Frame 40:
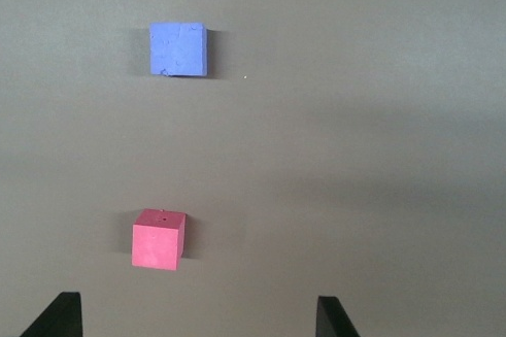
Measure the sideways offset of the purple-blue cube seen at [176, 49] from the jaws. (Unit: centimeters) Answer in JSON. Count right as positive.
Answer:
{"right_cm": -4.6}
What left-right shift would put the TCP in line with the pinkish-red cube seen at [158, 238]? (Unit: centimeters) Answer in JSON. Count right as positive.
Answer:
{"right_cm": -7.7}
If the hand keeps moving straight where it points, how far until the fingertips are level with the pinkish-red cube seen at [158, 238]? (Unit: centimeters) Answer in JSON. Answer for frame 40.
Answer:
{"value_cm": 35.0}
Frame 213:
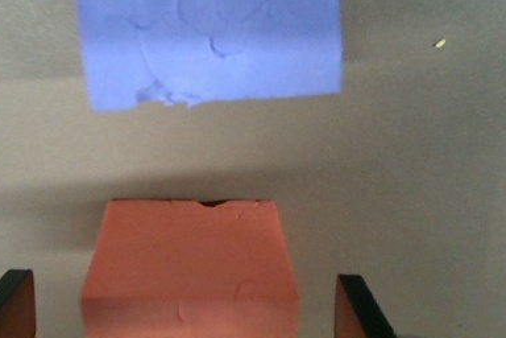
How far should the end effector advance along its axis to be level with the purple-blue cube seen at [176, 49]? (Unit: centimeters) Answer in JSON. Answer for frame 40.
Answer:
{"value_cm": 31.4}
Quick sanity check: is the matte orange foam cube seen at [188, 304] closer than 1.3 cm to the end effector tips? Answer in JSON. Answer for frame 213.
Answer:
{"value": false}
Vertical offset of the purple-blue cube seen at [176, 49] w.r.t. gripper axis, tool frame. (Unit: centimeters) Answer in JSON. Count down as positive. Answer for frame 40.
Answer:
{"down_cm": -17.1}
